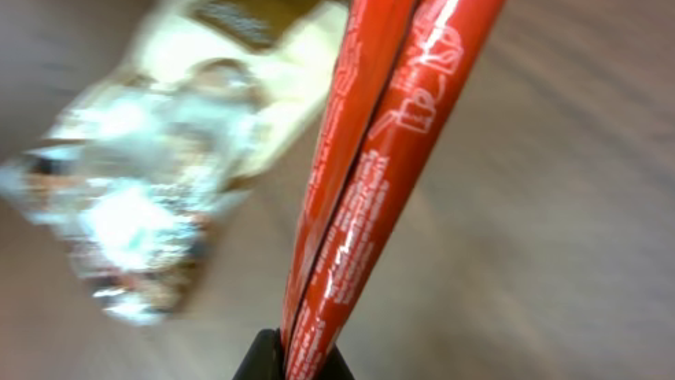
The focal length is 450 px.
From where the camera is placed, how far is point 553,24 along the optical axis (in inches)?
9.48

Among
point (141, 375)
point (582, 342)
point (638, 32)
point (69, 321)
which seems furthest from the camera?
point (69, 321)

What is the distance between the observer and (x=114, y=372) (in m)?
0.268

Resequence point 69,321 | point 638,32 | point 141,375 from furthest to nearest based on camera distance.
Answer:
1. point 69,321
2. point 141,375
3. point 638,32

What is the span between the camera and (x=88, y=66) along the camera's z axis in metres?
0.327

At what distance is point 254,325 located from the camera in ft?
0.819

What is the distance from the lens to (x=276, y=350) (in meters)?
0.080

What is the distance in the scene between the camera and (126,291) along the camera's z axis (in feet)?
0.814

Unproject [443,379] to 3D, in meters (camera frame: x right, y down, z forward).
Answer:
(0.051, 0.092, 0.219)

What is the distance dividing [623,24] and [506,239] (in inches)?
4.81

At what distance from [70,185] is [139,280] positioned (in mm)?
80

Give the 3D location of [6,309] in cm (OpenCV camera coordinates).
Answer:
(-24.1, 8.7, 30.2)

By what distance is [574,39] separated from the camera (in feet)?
0.776

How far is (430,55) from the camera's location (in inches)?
2.11

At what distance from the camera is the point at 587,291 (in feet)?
0.694

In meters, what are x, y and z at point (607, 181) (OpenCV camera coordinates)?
(0.126, -0.004, 0.219)

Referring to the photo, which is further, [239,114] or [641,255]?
[239,114]

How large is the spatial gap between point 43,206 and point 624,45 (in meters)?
0.342

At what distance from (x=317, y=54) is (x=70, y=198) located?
176mm

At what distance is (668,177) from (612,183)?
2.2 cm

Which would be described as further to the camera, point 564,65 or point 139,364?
point 139,364

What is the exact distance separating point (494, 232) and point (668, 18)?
0.132 m

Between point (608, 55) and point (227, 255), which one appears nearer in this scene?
point (608, 55)
